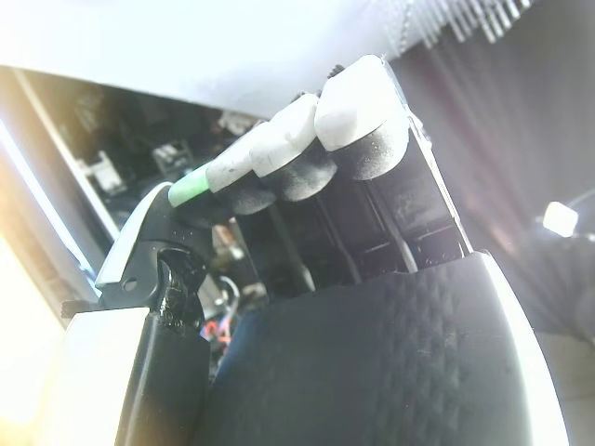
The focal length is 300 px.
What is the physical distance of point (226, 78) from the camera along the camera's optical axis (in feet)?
1.607

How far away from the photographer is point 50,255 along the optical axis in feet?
1.471

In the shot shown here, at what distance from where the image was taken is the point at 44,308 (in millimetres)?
417

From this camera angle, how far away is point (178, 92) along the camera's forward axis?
0.452 metres

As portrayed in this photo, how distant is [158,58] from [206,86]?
126 millimetres

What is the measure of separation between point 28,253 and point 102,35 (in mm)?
324

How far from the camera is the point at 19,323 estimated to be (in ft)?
1.270

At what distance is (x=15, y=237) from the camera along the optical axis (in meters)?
0.415

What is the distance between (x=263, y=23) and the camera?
408mm

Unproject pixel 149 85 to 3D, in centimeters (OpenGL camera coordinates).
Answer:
(-22.2, 19.9, -39.9)

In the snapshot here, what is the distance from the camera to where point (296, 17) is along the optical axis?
427mm

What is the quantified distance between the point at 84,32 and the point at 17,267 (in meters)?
0.328

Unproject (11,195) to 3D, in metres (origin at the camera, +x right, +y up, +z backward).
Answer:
(-0.443, 0.060, -0.431)

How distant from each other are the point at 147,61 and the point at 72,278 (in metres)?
0.341

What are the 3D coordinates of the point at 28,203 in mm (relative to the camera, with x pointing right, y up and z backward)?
(-432, 49, -447)

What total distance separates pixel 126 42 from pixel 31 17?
92 millimetres

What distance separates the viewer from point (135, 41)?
12.45 inches
